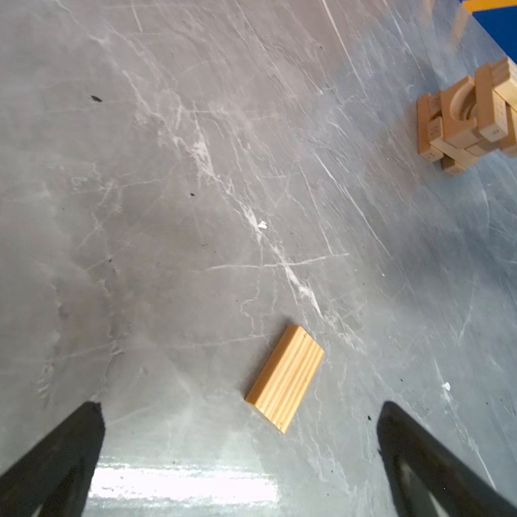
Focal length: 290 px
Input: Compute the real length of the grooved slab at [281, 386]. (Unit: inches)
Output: 2.3
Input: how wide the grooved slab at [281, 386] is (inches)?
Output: 1.3
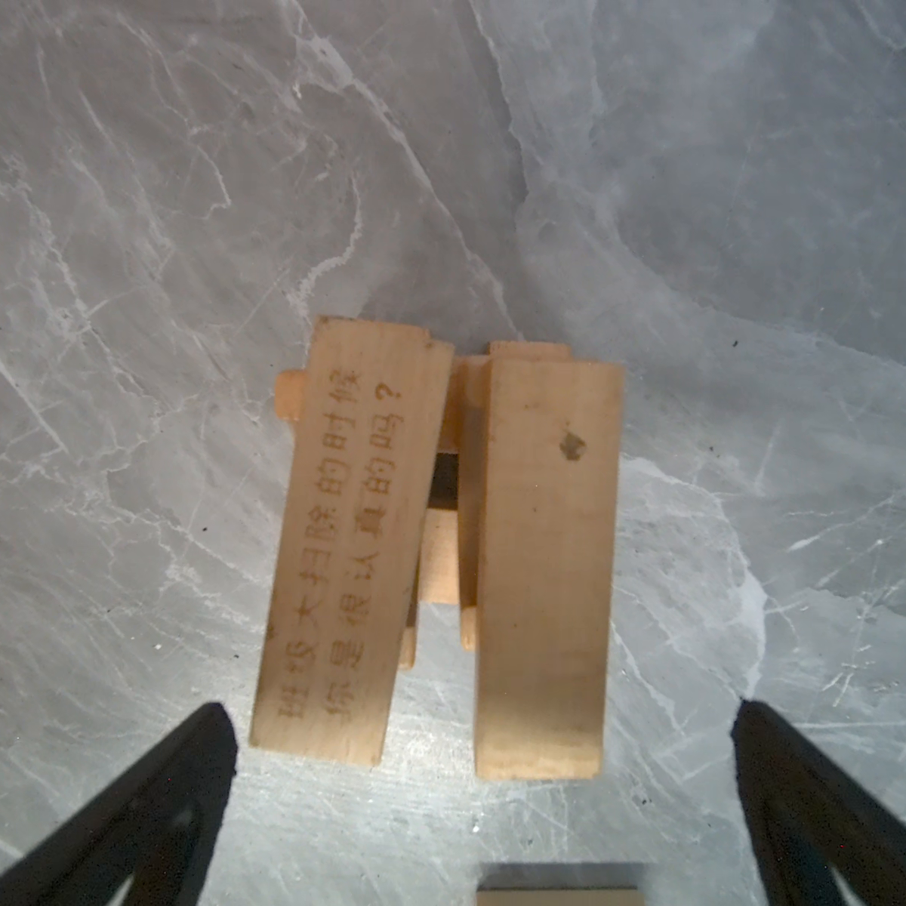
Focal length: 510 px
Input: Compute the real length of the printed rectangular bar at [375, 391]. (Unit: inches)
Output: 3.0
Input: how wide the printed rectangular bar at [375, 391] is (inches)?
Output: 1.0
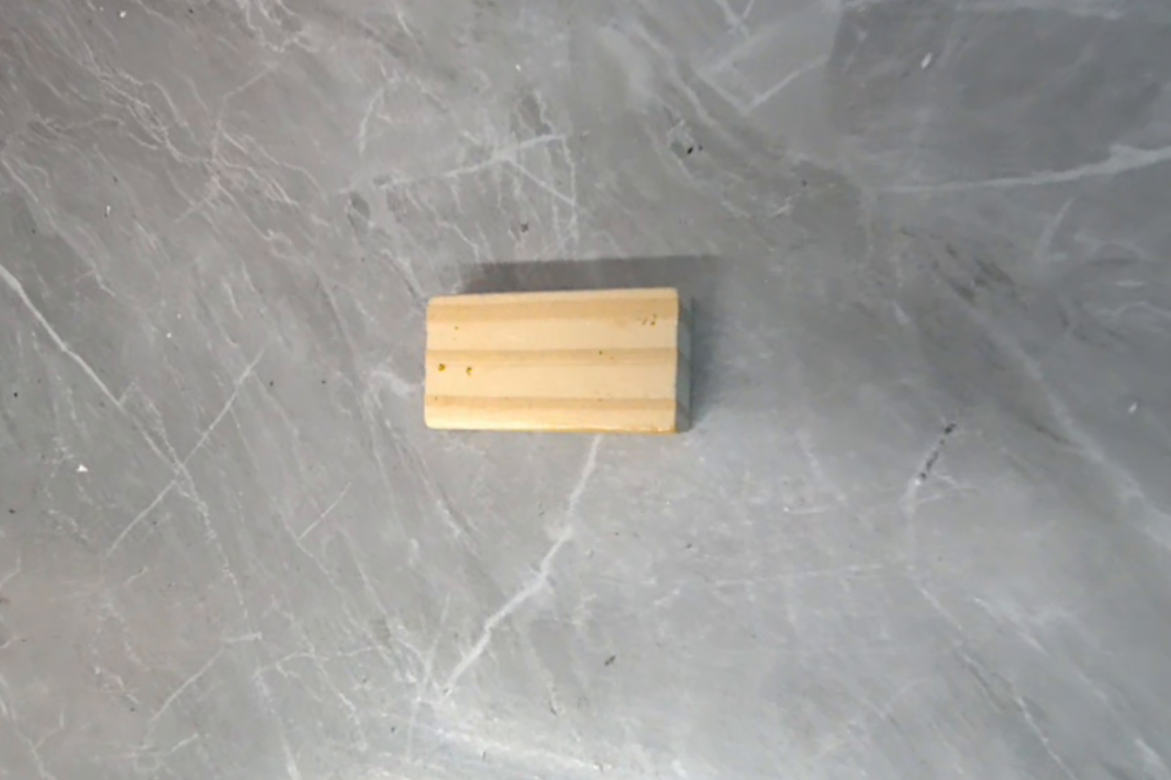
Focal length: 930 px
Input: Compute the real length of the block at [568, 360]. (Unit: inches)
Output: 2.4
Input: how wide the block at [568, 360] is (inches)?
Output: 1.1
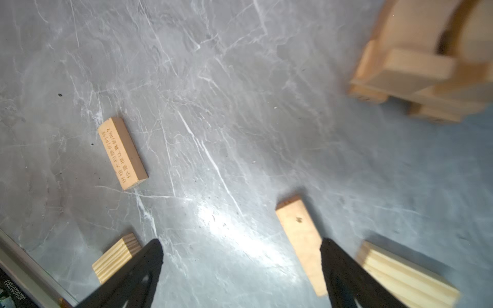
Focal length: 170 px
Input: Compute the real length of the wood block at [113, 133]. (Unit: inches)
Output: 3.0
